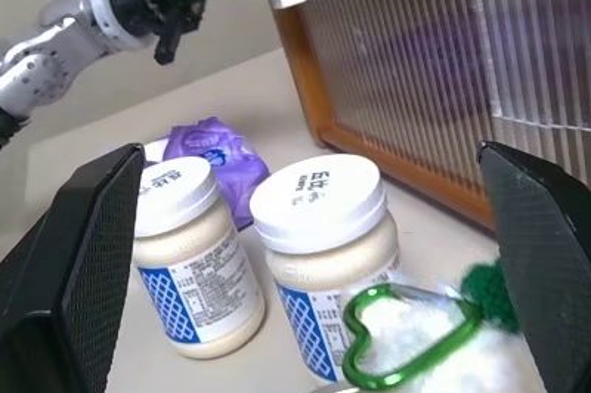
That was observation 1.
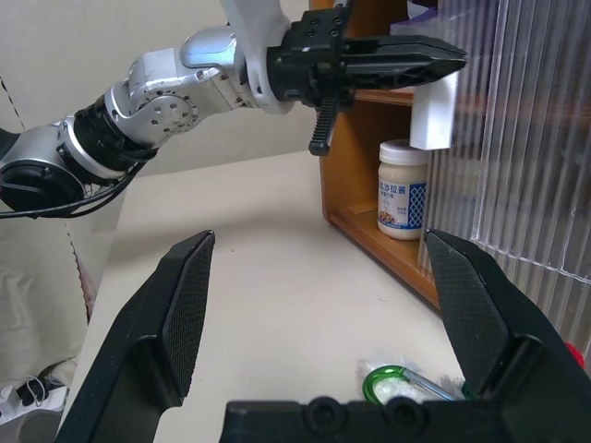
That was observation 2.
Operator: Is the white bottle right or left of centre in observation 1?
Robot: Left
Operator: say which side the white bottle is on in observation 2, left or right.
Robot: Right
